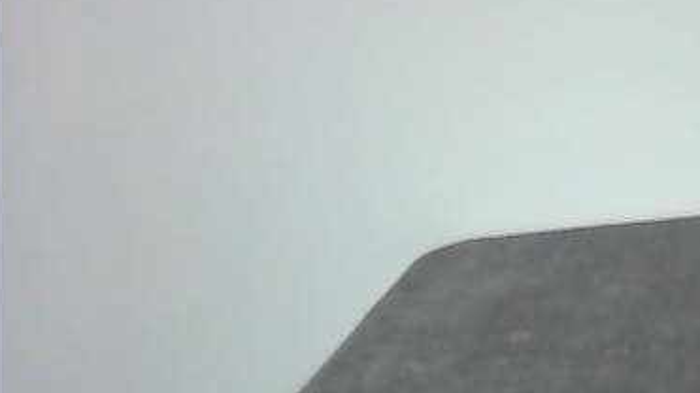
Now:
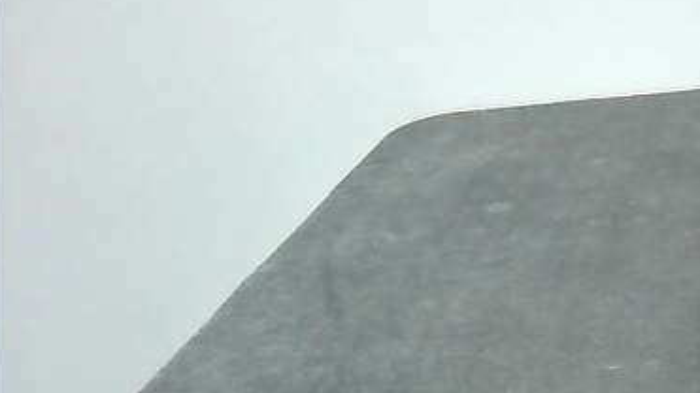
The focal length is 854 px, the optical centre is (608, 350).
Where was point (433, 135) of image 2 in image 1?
[457, 261]
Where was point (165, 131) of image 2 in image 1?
[203, 259]
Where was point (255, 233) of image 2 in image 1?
[285, 353]
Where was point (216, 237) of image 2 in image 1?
[247, 357]
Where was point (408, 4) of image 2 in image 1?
[436, 142]
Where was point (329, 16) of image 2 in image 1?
[361, 153]
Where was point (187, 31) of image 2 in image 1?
[228, 168]
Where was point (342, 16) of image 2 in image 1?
[374, 153]
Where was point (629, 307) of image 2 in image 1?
out of view
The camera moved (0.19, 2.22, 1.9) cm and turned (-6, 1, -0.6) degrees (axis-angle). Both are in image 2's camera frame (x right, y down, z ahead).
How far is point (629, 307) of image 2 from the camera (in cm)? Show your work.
In image 1: out of view, so can't triangulate
Estimated depth ≈ 42.3 cm
